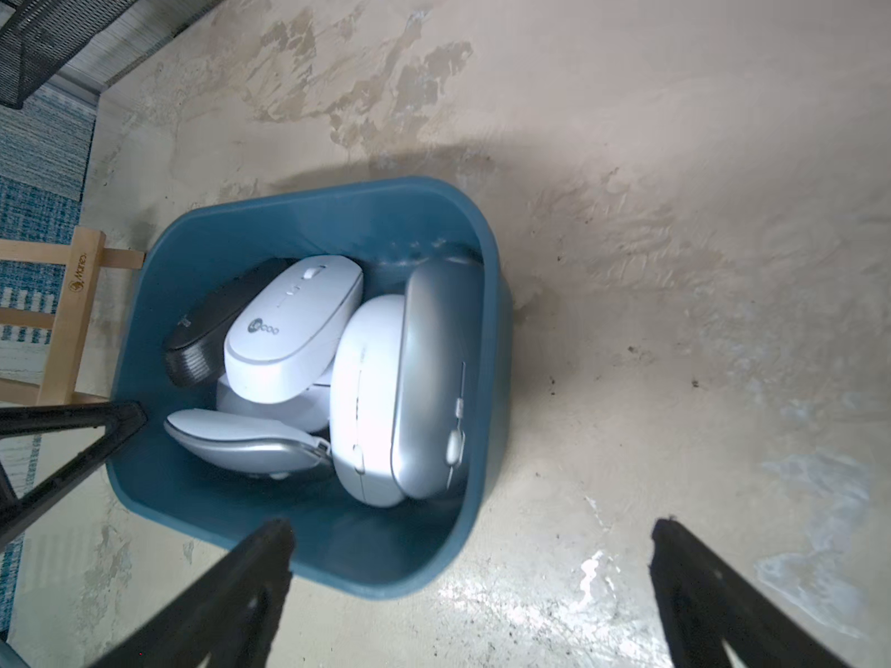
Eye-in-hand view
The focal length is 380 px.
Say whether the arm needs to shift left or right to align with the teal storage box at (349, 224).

left

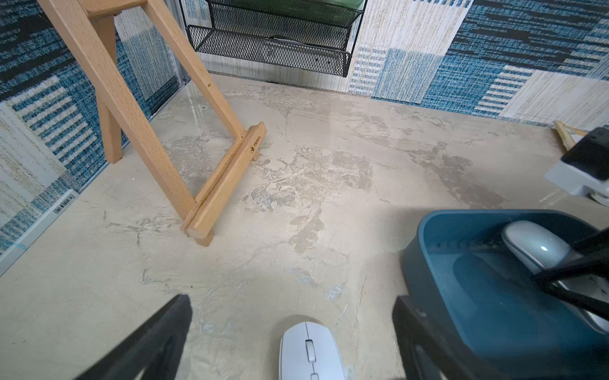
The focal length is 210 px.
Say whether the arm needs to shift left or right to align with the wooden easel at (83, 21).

left

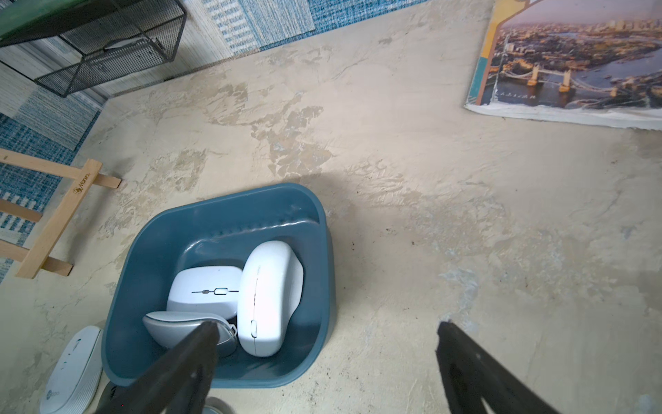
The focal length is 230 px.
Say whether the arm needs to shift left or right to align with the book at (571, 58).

right

